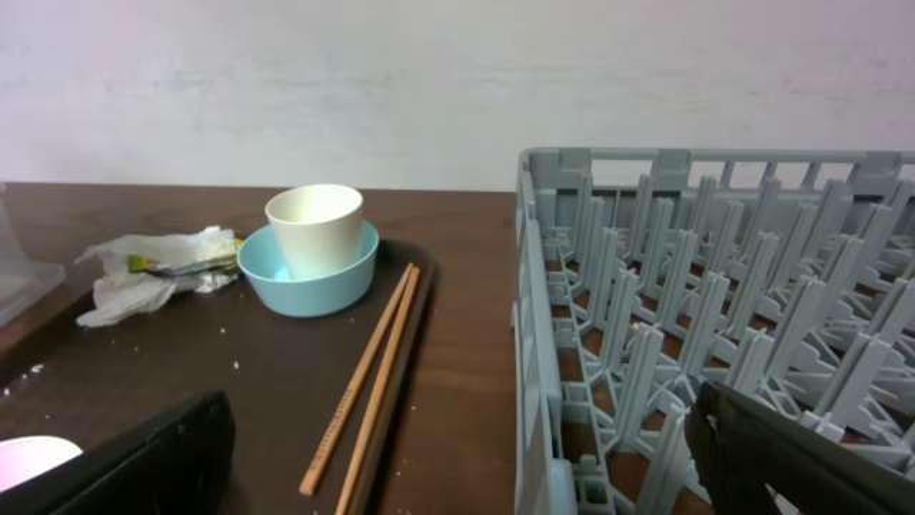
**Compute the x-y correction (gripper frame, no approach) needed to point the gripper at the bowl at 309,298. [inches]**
4.5 inches to the left / 4.4 inches down.

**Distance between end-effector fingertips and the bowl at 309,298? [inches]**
11.6 inches.

